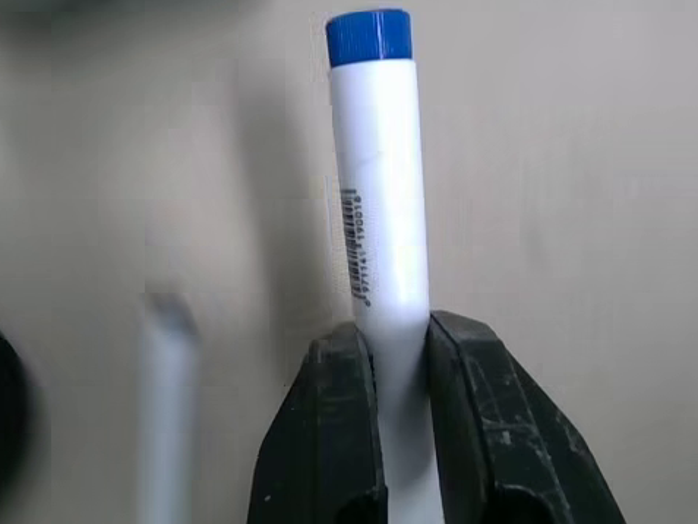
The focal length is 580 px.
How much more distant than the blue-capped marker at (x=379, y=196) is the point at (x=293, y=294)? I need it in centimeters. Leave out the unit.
4.7

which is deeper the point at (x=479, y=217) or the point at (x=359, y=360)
point at (x=479, y=217)

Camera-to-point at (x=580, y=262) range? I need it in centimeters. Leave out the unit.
13.7

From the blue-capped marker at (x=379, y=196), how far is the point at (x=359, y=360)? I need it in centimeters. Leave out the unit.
2.6

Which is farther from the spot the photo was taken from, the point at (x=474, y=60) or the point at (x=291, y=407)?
point at (x=474, y=60)

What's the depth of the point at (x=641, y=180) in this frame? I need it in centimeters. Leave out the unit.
13.7

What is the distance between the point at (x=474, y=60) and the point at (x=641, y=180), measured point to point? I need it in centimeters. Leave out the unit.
4.8

